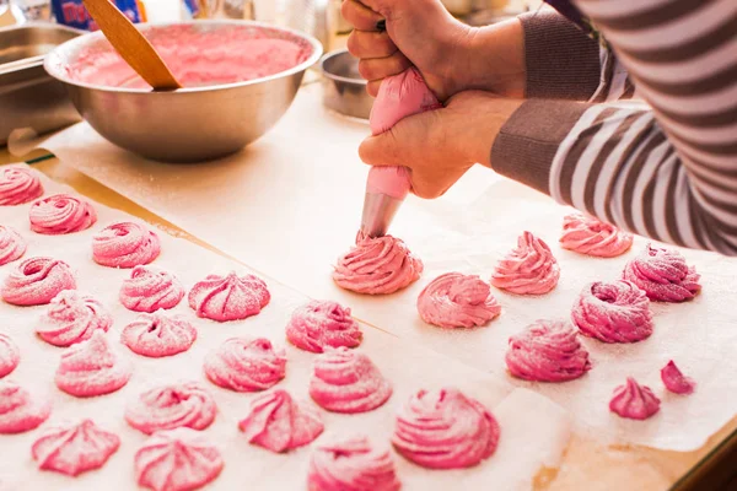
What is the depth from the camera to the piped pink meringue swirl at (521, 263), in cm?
89.7
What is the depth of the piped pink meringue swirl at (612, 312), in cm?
83.7
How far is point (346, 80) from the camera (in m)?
1.222
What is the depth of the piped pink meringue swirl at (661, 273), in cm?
88.2
